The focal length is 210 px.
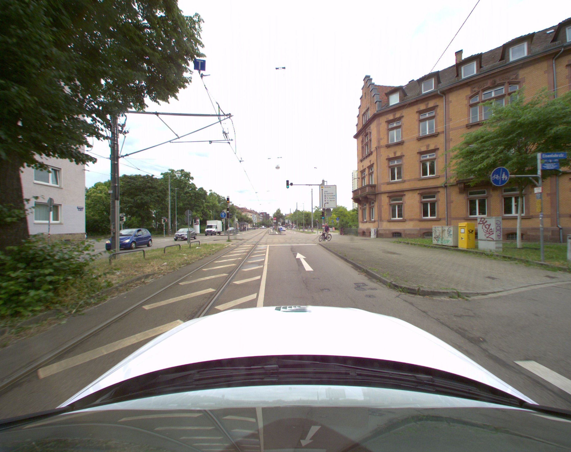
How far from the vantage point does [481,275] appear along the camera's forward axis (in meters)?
5.95

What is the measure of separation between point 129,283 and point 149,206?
43.0 meters

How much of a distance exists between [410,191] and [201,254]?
61.8 ft

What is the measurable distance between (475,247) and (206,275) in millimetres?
11978

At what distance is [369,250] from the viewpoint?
36.8ft

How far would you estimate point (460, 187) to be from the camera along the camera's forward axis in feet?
55.9

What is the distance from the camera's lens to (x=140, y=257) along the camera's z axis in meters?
9.66

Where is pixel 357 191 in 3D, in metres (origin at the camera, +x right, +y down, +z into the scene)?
(8.03, -3.90, 25.13)

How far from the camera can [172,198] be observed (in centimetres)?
4026

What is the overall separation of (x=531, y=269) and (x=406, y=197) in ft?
48.7

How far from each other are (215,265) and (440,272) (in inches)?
300

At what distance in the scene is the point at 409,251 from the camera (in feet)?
33.4

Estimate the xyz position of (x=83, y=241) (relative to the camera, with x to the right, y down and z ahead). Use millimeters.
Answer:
(-4533, 368, 4693)

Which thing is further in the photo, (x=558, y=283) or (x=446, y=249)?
(x=446, y=249)

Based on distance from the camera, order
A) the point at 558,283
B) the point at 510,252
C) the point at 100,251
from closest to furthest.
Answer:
1. the point at 100,251
2. the point at 558,283
3. the point at 510,252

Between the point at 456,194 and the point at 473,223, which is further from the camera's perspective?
the point at 456,194

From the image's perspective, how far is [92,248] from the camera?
4.64 m

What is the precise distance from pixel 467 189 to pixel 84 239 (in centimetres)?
2284

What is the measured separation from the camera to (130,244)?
1556cm

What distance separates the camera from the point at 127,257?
10.3 m

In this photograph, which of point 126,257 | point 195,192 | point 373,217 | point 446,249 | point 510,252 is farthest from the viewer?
point 195,192

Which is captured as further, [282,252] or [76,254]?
[282,252]

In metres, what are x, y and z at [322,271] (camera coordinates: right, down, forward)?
(1.10, 1.50, 7.02)
